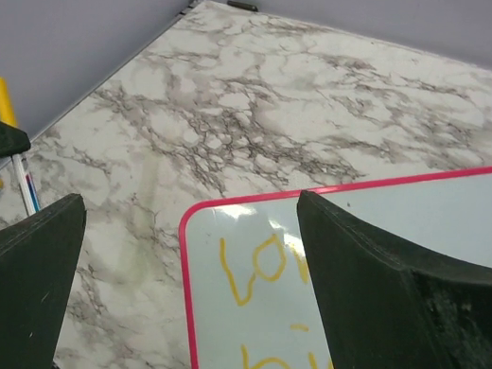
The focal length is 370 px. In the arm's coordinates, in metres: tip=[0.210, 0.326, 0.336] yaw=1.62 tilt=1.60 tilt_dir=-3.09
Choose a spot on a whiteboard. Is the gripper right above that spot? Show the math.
Whiteboard: pixel (253, 311)
Spot straight below the gripper: (242, 338)
Error right in the image ≈ 0.011 m
Error up in the image ≈ 0.017 m
Image right, in the arm's axes = (cos(yaw), sin(yaw)) = (cos(1.62), sin(1.62)) = (-0.049, 0.999)
Image up, in the arm's axes = (-sin(yaw), cos(yaw)) = (-0.999, -0.049)
Move = error right * image right + error up * image up = 0.011 * (-0.049, 0.999) + 0.017 * (-0.999, -0.049) = (-0.018, 0.010) m
New position = tip + move = (0.210, 0.326) + (-0.018, 0.010) = (0.192, 0.336) m
Distance to move = sqrt((-0.018)^2 + 0.010^2) = 0.021 m
Lined up (within 0.02 m)? 0.021 >= 0.02, so no
